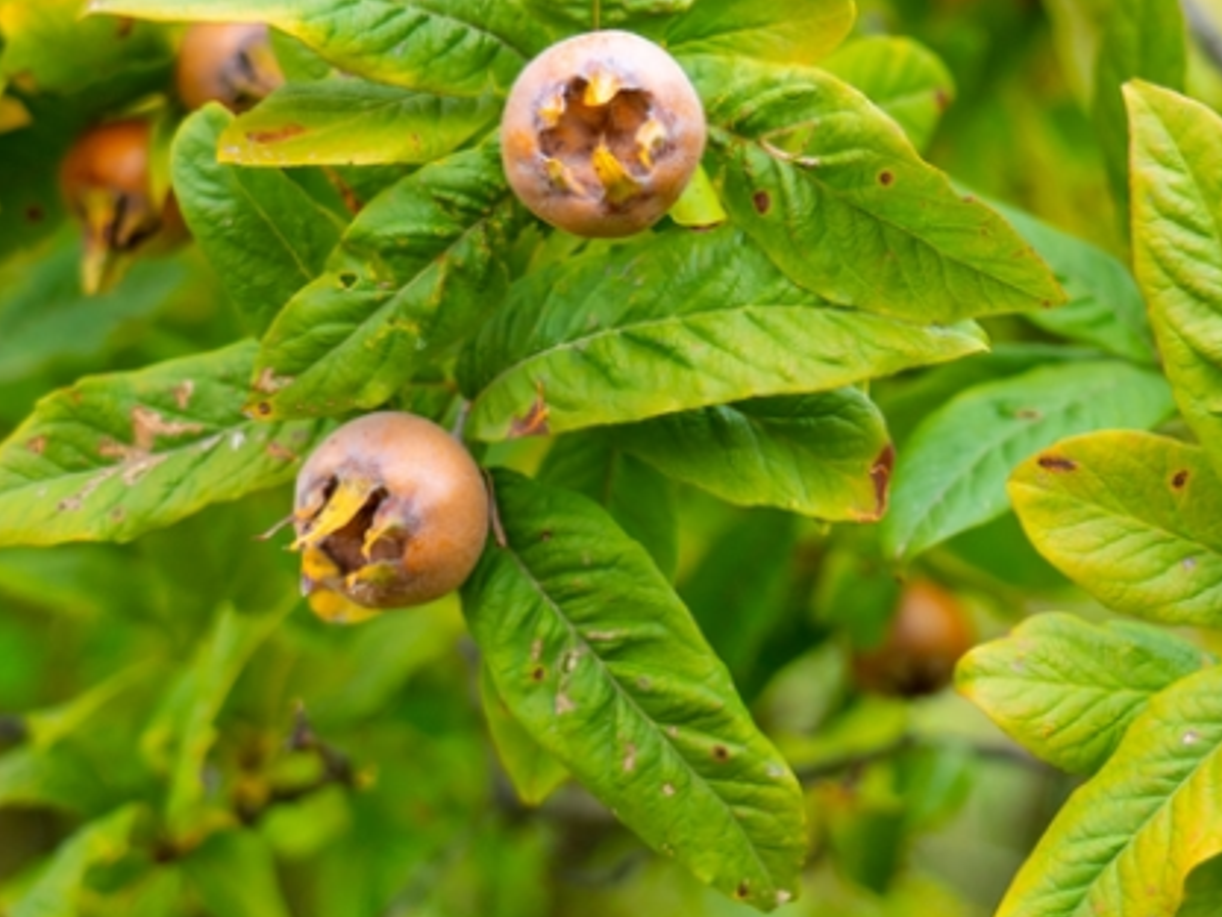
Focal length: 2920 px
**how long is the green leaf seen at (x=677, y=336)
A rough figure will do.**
From one end to the other, the green leaf seen at (x=677, y=336) is roughly 85 millimetres.

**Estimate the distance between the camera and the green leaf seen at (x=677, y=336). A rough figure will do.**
From where the picture was taken, the green leaf seen at (x=677, y=336) is about 486 millimetres away.

